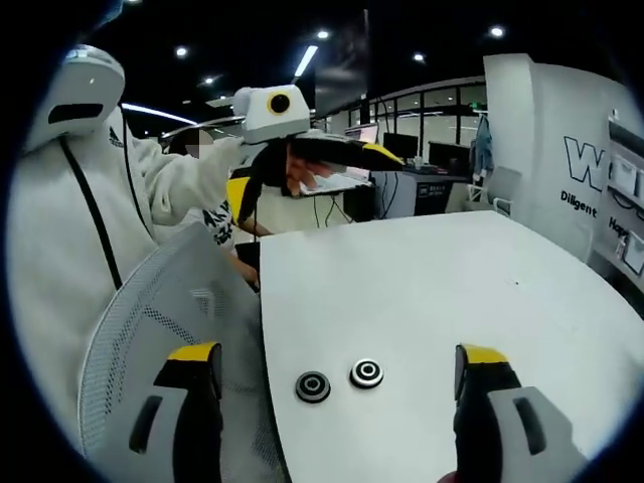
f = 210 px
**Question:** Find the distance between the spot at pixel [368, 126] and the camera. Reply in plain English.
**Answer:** The spot at pixel [368, 126] appears at a camera distance of 74 centimeters.

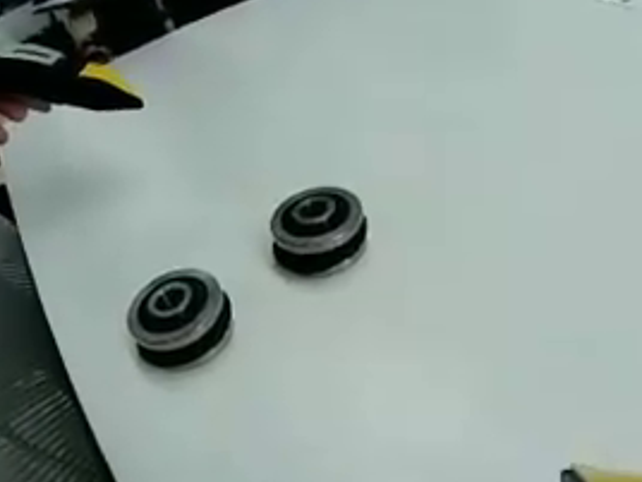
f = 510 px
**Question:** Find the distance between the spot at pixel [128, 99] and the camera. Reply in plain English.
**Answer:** The spot at pixel [128, 99] appears at a camera distance of 30 centimeters.

